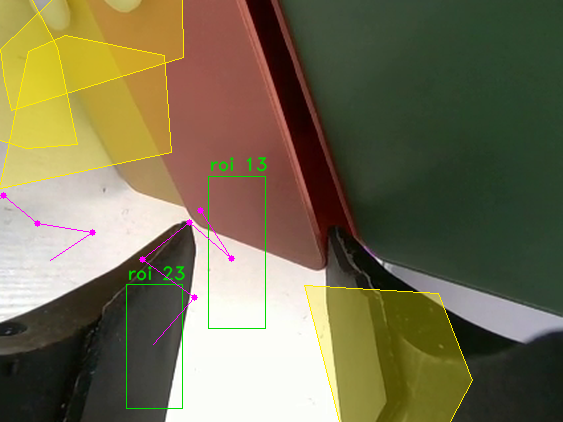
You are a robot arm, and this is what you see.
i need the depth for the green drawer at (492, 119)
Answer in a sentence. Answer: That's 9.1 centimeters.
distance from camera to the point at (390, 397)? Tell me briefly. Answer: About 6.8 centimeters.
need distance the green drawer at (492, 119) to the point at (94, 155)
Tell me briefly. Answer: Around 19.6 centimeters.
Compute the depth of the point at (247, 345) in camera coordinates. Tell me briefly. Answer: Roughly 32.8 centimeters from the viewpoint.
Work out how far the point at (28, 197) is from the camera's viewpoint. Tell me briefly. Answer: Around 22.5 centimeters.
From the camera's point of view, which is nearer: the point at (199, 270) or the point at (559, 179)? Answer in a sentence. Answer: The point at (559, 179) sits closer.
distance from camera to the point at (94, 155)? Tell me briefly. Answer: About 24.2 centimeters from the camera.
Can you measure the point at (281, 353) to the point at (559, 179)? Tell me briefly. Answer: About 28.2 centimeters apart.
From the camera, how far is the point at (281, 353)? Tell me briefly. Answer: 34.9 centimeters from the camera.
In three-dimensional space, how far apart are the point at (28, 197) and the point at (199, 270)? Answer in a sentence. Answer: They're about 10.3 centimeters apart.
